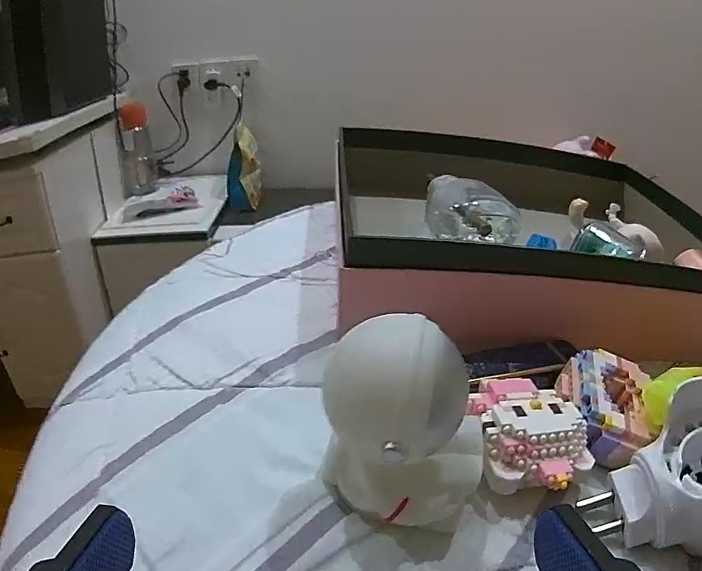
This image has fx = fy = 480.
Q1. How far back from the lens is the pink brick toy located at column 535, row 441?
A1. 149 mm

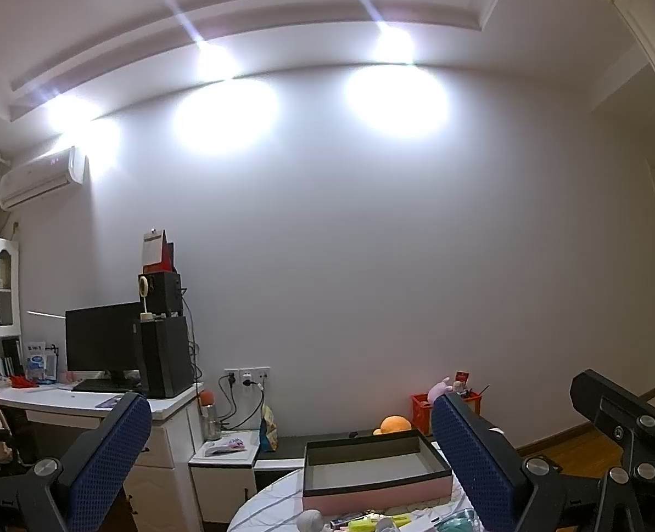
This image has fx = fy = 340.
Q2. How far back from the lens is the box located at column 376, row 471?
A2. 640 mm

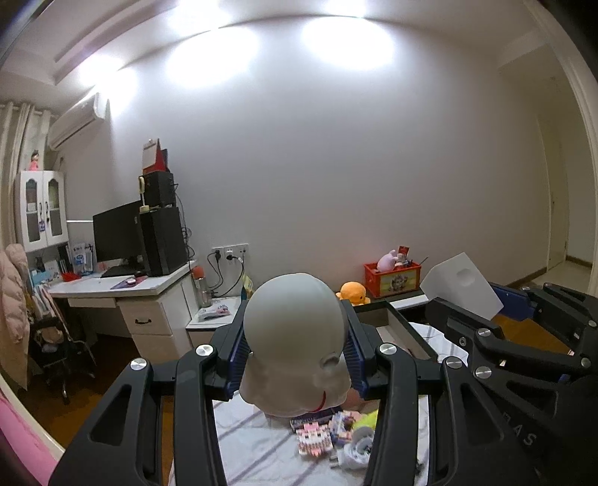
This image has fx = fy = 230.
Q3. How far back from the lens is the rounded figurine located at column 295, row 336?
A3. 73 mm

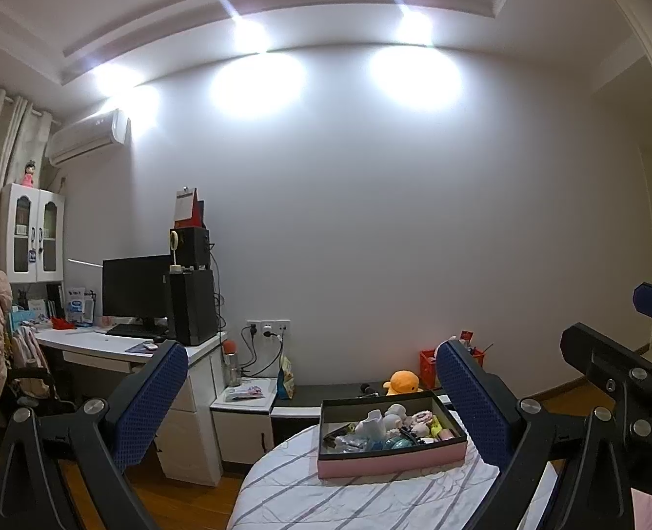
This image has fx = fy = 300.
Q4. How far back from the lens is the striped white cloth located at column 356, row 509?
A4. 356 mm

